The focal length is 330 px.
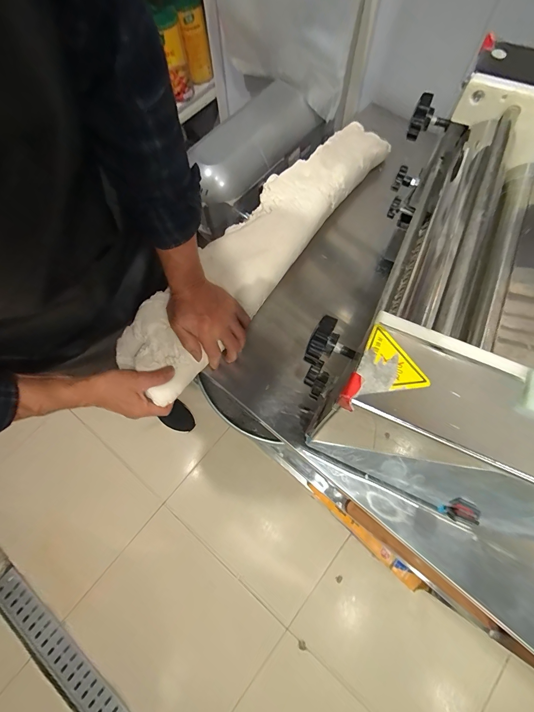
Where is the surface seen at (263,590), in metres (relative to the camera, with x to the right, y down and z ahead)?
(-0.013, 0.811, 1.139)

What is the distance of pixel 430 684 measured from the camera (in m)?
1.089

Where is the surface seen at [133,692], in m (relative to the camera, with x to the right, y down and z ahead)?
(-0.445, 1.128, 1.101)

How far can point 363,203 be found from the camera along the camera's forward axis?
1.125 meters

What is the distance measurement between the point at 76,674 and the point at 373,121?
1.912 meters

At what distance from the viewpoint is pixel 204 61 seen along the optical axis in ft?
3.373

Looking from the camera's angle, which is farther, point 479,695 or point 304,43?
point 479,695

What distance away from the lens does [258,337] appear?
1.958 feet

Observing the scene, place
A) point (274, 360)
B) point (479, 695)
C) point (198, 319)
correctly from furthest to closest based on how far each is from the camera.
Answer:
1. point (479, 695)
2. point (274, 360)
3. point (198, 319)

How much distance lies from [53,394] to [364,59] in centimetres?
102.1

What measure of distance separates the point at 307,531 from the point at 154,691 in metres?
0.744

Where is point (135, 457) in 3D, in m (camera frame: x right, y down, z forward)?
(-0.533, 0.414, 1.336)

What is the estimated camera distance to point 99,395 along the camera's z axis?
503 millimetres

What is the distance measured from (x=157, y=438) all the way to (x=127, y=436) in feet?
0.393

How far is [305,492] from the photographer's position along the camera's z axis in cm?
131.2

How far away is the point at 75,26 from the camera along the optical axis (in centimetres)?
22.7

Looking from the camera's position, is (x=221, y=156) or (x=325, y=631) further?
(x=325, y=631)

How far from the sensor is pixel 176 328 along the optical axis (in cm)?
53.0

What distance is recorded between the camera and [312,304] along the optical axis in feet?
5.373

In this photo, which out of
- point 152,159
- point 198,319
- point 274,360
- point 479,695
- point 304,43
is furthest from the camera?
point 479,695

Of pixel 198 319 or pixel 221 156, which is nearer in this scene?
pixel 198 319

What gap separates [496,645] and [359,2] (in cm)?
181.7

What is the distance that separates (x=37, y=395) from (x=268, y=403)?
0.343m
